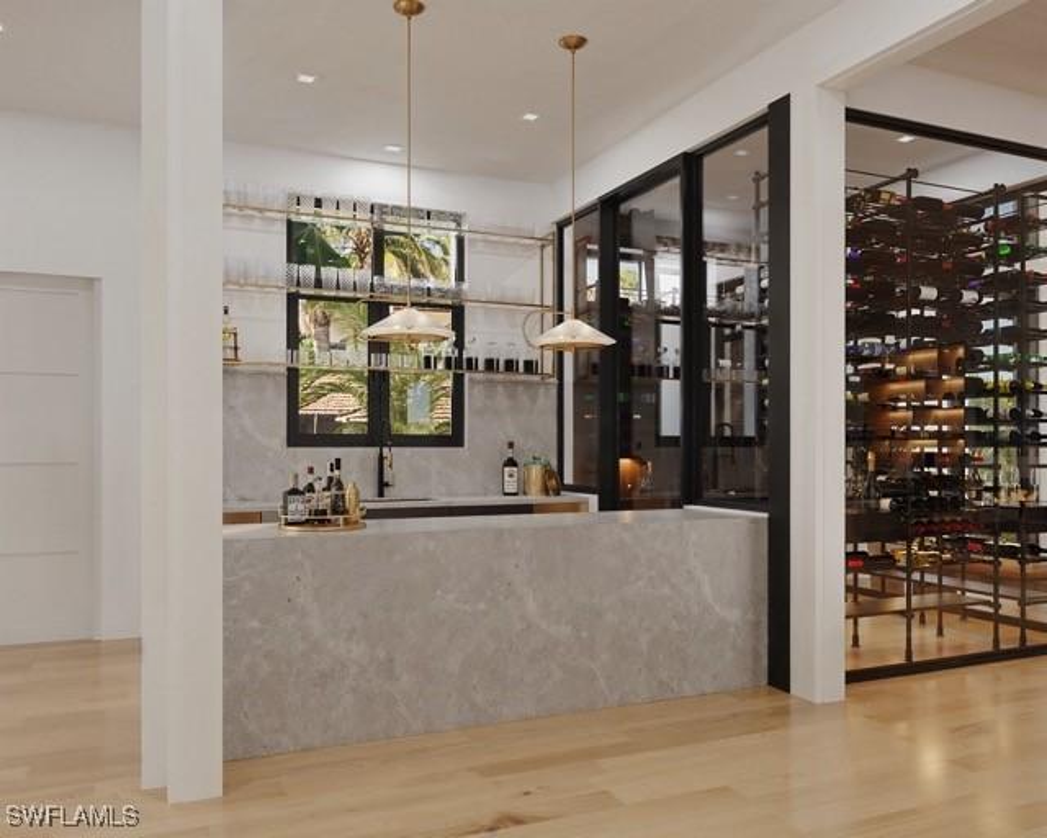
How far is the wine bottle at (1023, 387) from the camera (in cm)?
509.0
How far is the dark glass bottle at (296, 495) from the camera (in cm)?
375.6
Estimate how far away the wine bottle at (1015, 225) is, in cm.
507.8
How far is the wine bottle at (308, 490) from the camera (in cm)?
376.4
